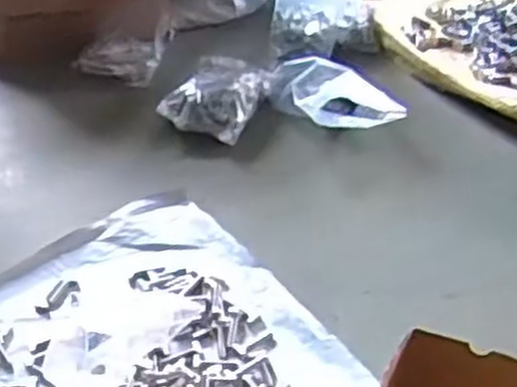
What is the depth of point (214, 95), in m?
1.234
